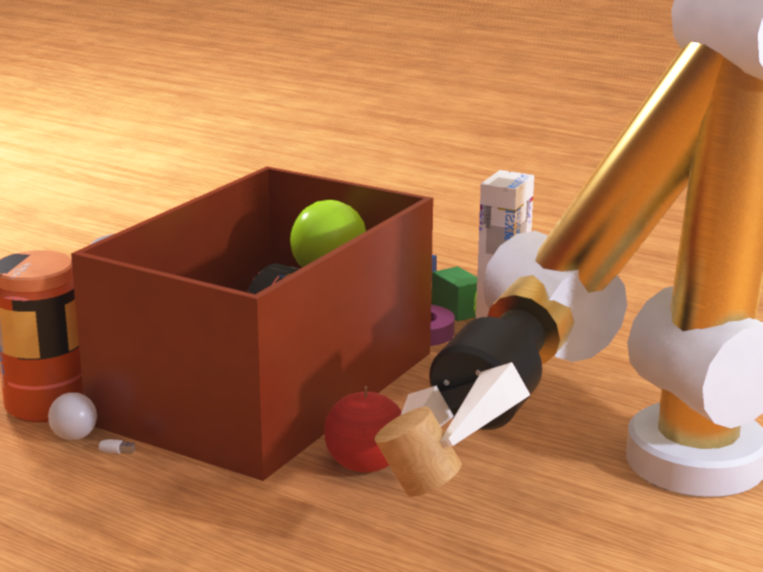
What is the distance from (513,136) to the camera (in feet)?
7.059

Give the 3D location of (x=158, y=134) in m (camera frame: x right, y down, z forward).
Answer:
(-0.353, -0.240, 2.152)

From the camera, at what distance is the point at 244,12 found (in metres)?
3.071

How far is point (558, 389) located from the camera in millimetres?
1331

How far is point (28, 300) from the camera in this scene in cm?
120.9

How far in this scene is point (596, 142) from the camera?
6.969 feet

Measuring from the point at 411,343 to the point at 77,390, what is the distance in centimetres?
33.0

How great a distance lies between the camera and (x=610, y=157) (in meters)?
1.139

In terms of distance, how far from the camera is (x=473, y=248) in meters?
1.690

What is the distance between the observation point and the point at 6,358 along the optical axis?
4.070 feet

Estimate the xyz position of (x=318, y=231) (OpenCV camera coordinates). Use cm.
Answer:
(-6.1, -5.3, 131.4)

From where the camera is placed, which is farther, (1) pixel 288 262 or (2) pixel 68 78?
(2) pixel 68 78

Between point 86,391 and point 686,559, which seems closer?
point 686,559

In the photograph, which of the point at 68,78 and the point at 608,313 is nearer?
the point at 608,313

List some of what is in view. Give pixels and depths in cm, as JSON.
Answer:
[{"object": "plug", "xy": [116, 446], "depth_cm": 120.3}, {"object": "block", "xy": [455, 292], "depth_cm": 147.2}]

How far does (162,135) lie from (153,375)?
1.016 metres

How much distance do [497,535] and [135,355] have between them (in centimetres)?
35.5

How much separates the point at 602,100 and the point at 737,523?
136.2cm
